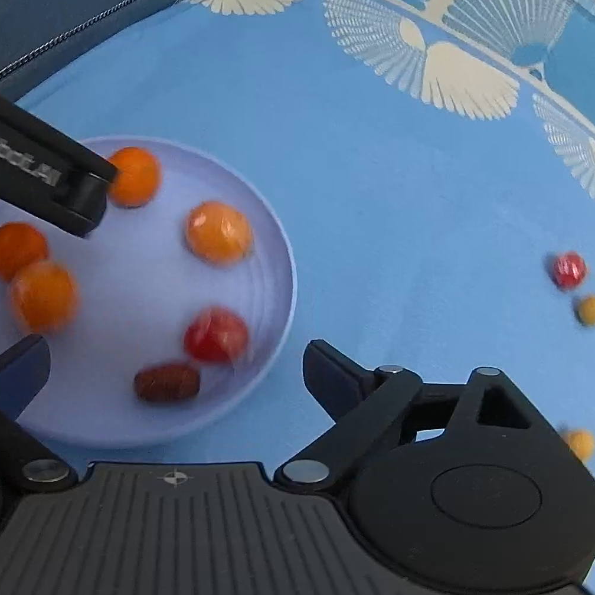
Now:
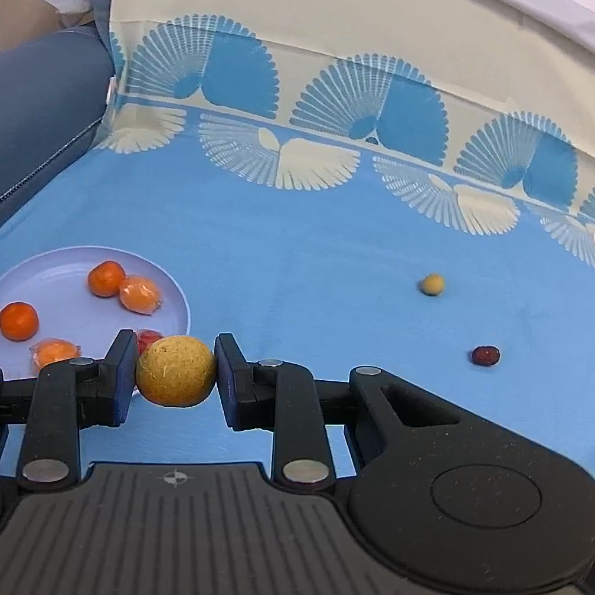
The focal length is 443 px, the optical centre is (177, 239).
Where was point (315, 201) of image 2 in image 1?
[469, 133]
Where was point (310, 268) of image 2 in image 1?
[462, 235]
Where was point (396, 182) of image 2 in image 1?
[558, 136]
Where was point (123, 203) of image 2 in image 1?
[211, 79]
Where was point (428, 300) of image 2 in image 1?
[584, 328]
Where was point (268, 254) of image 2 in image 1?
[410, 197]
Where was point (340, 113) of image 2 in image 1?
[506, 27]
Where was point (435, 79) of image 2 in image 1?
out of view
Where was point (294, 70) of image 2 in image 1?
out of view
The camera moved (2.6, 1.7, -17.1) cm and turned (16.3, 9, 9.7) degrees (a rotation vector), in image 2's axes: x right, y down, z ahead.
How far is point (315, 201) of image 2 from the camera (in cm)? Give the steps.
In image 1: (469, 133)
Lens distortion: too large to triangulate
Depth ≈ 59.4 cm
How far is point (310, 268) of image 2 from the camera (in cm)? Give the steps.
In image 1: (462, 235)
Lens distortion: too large to triangulate
Depth ≈ 48.6 cm
